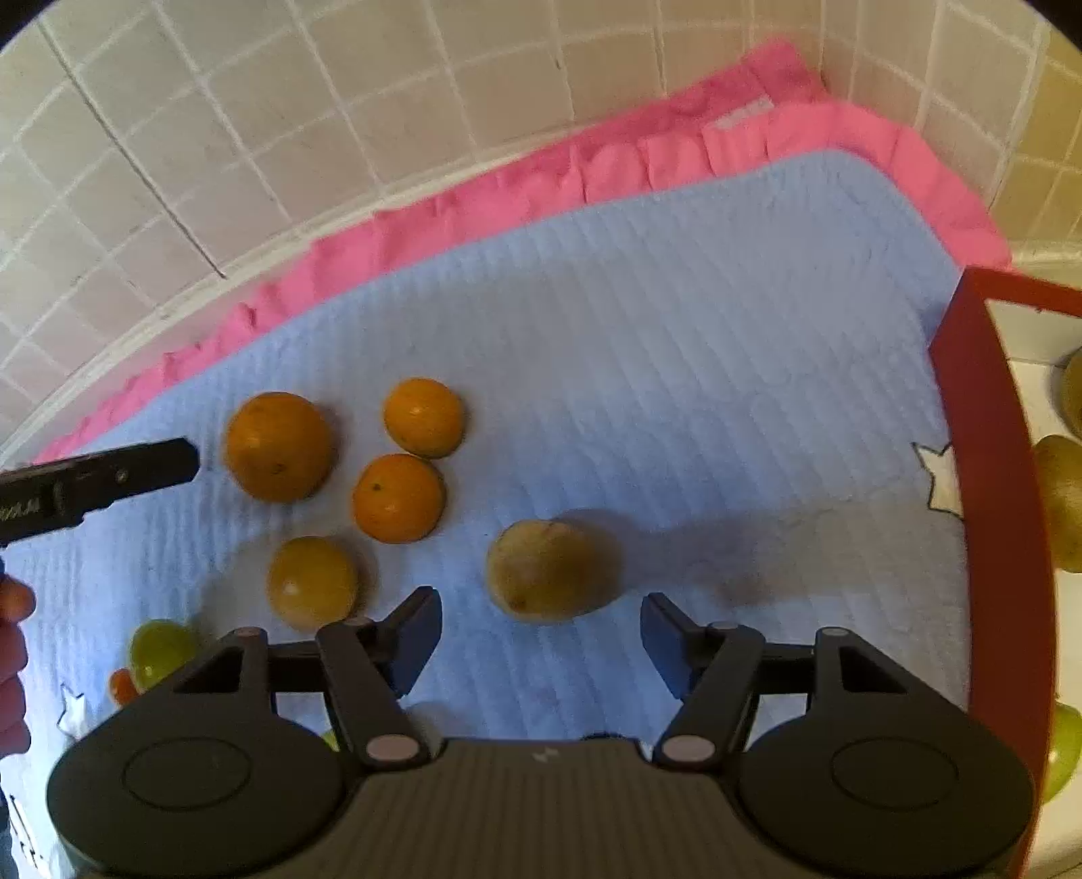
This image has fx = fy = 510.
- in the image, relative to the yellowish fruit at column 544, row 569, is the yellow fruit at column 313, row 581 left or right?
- Left
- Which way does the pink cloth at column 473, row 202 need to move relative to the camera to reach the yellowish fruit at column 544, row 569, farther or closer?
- Closer
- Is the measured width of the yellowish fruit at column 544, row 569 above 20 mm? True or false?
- True
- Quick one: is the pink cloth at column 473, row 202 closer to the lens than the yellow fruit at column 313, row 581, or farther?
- Farther
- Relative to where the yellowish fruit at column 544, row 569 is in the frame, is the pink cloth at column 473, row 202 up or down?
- Up
